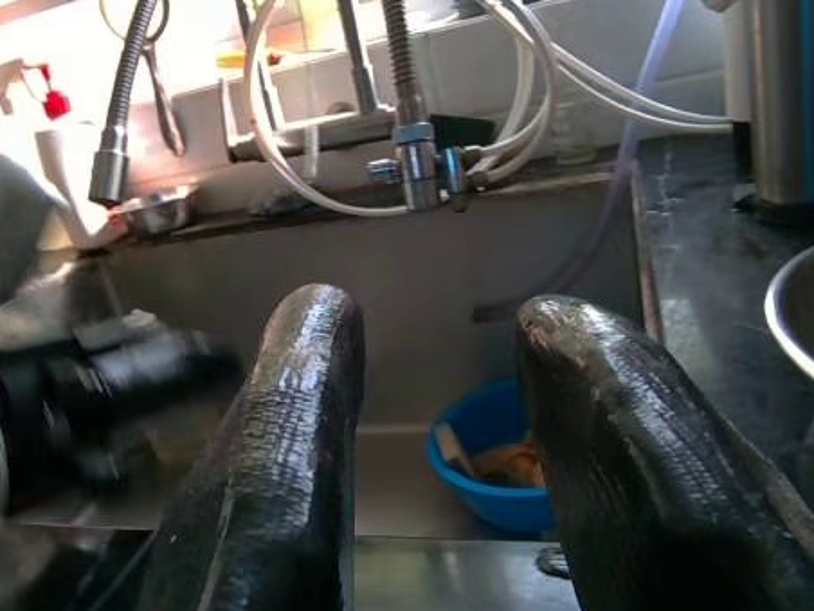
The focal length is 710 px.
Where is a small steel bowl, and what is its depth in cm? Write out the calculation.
Location: (155, 213)
Edges: (125, 221), (192, 205)
Span in the image = sqrt((192 - 125)**2 + (221 - 205)**2) = 69 px
True span ~ 7.3 cm
Distance = focal length * true span / span in the image = 710 * 7.3 / 69 = 75.1 cm
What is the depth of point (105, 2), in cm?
72.7
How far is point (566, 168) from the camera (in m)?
0.56
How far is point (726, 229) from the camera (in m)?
0.36
